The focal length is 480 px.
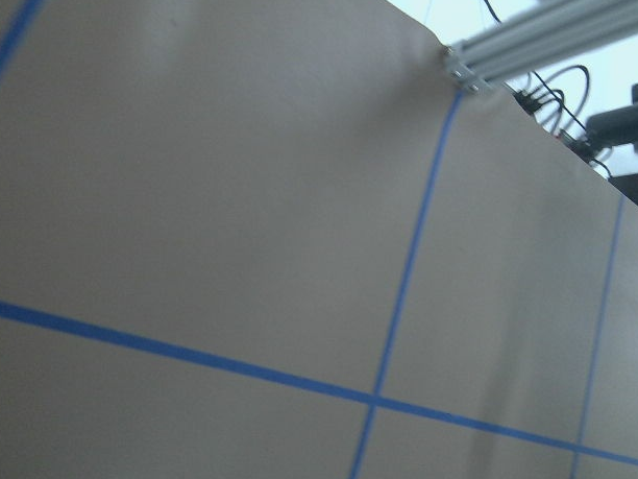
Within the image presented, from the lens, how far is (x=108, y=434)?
1.129ft

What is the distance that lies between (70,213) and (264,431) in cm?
23.3

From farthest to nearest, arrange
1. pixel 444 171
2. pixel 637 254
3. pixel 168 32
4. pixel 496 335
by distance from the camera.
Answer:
pixel 637 254
pixel 496 335
pixel 444 171
pixel 168 32

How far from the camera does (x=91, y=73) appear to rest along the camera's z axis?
0.35 meters

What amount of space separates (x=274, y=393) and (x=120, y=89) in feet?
0.90

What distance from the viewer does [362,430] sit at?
0.47 m

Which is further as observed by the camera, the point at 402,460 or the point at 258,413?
the point at 402,460

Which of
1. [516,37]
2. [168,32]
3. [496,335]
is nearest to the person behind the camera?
[168,32]

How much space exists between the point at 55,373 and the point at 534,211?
56.8 centimetres

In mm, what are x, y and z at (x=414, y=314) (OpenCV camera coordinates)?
(101, 79, 511)

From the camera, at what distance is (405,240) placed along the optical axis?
0.51 meters

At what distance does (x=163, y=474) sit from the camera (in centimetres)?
36.4

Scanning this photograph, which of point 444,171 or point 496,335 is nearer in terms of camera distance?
point 444,171

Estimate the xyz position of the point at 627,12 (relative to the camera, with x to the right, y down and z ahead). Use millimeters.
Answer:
(265, -196, 415)

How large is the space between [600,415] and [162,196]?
2.276 feet

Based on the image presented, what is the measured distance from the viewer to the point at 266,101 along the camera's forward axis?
16.72 inches

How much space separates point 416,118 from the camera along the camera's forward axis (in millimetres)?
524

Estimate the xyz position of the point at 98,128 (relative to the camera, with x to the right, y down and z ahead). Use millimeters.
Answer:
(-159, -80, 349)

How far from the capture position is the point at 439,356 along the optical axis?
0.53 meters

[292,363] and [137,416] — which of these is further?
[292,363]

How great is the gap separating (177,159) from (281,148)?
9.5 centimetres

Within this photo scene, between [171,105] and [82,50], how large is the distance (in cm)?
7.0

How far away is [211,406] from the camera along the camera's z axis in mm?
386
